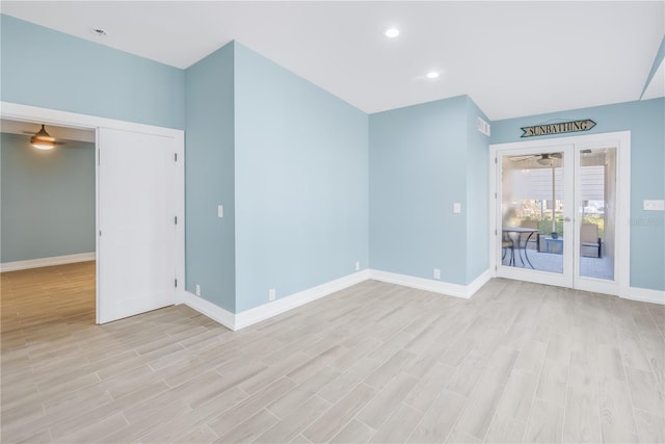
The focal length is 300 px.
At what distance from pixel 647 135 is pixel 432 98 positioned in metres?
3.03

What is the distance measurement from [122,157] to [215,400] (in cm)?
282

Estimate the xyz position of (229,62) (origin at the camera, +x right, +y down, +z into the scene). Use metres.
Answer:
(-1.07, -1.64, 3.08)

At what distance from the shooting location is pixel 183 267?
3.86 meters

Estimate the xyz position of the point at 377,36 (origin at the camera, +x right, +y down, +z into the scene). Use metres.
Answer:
(0.43, -1.76, 2.83)

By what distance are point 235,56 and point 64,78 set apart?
5.45 ft

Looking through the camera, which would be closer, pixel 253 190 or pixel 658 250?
pixel 253 190

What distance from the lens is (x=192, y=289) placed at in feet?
12.3

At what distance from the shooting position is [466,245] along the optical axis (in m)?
4.27

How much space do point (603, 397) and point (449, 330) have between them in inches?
50.5

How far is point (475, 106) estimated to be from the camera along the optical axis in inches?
177

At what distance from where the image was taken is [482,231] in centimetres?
503

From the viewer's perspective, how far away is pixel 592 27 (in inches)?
103

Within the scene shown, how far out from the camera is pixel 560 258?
4926mm

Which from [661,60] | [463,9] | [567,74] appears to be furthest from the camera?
[567,74]

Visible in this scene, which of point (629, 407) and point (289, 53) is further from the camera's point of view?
point (289, 53)

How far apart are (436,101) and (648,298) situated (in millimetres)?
4079

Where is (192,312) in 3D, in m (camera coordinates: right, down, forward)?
(-1.69, 1.09, 3.60)

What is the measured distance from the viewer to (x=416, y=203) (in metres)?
4.75

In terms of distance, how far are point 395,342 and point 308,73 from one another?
3.25m

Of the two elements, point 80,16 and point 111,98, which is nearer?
point 80,16

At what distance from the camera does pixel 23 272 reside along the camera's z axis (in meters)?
5.66

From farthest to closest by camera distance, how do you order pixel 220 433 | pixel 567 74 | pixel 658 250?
1. pixel 658 250
2. pixel 567 74
3. pixel 220 433
